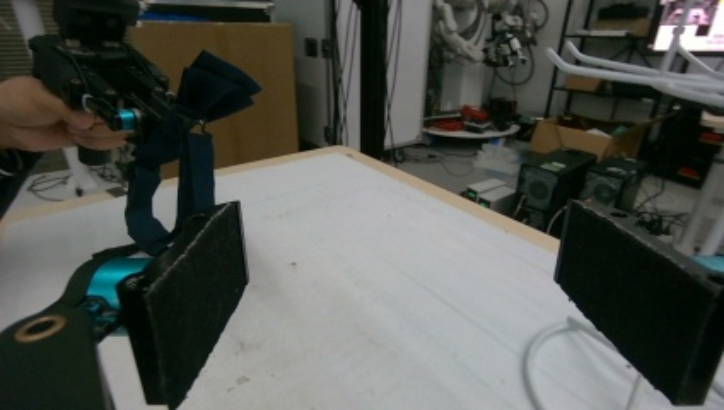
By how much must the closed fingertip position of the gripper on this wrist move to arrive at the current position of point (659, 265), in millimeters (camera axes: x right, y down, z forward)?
(44, 4, -47)

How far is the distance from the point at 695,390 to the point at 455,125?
3.054 meters

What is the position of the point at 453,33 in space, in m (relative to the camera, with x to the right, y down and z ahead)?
(0.645, -1.213, 2.630)

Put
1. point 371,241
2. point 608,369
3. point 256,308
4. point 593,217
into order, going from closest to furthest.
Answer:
1. point 593,217
2. point 608,369
3. point 256,308
4. point 371,241

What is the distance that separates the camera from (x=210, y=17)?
1.937 meters

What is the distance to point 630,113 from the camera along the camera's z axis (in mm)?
2567

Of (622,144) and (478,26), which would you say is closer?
(622,144)

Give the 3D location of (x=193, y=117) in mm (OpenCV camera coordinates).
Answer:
(-110, -57, 241)

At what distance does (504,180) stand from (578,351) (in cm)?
222.6

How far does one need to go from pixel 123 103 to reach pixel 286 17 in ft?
7.946

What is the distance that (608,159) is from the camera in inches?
65.49

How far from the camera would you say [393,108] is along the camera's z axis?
97.51 inches

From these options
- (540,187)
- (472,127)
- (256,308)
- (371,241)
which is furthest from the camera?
(472,127)

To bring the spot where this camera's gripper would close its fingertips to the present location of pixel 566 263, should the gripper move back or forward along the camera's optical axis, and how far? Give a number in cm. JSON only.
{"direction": "back", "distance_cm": 1.8}

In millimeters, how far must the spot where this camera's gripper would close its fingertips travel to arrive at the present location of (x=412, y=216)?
390

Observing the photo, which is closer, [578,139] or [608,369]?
[608,369]

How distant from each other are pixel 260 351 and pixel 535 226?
61.13 inches

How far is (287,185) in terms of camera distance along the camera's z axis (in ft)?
1.948

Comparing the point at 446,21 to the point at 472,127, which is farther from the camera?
the point at 472,127

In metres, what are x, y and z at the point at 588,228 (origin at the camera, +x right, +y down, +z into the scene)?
(0.052, 0.006, 0.086)

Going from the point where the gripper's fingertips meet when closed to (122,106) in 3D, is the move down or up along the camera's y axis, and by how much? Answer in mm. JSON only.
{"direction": "up", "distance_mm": 78}

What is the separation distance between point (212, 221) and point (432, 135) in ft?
10.080

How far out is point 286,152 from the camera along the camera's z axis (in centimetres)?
214.5

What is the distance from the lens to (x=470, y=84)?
3.051 metres

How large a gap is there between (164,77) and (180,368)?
12.06 inches

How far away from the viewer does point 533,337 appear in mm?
304

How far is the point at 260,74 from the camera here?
75.22 inches
